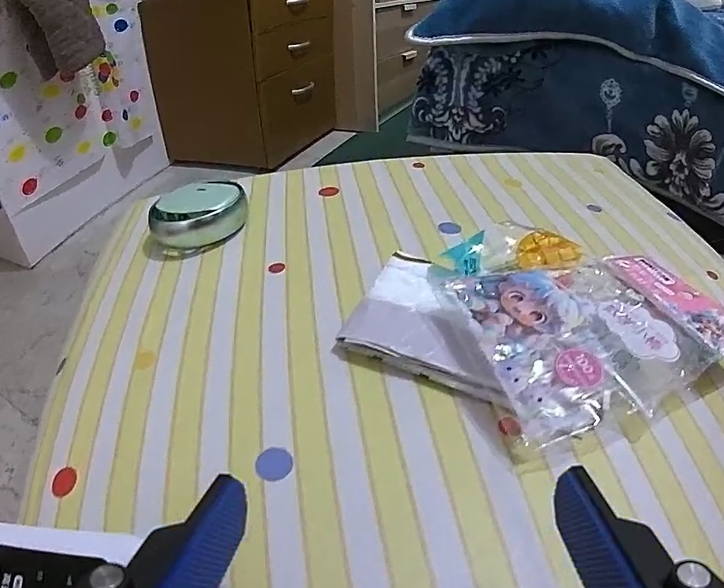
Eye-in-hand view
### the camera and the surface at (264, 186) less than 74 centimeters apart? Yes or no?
Yes.

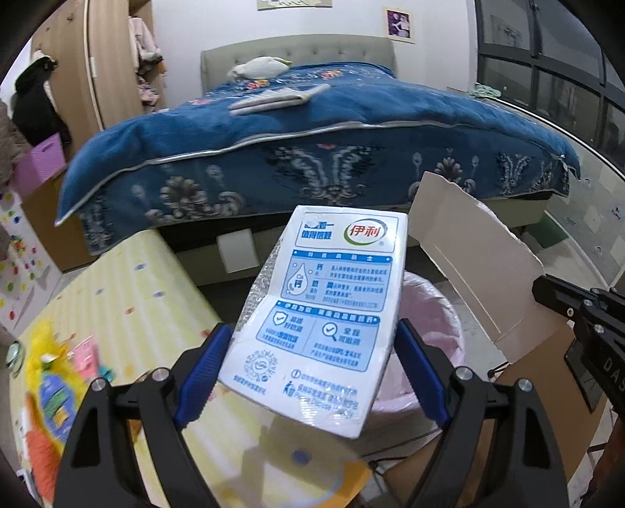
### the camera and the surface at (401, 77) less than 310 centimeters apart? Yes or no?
Yes.

